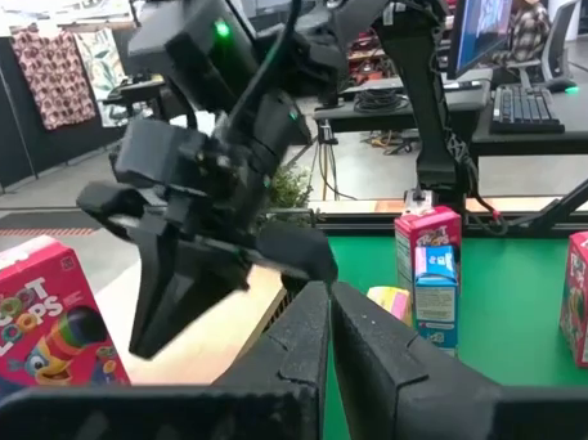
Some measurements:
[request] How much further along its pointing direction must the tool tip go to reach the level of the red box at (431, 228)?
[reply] roughly 39.1 cm
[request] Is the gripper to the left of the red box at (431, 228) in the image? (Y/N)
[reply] Y
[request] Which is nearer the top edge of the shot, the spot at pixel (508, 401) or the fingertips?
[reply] the fingertips
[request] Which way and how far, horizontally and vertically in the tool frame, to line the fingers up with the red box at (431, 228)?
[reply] right 16.4 cm, down 12.3 cm
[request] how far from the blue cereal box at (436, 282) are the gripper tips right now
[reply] roughly 32.3 cm
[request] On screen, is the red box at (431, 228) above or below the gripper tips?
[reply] above
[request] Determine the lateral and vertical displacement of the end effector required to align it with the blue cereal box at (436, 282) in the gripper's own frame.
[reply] right 13.0 cm, down 13.3 cm
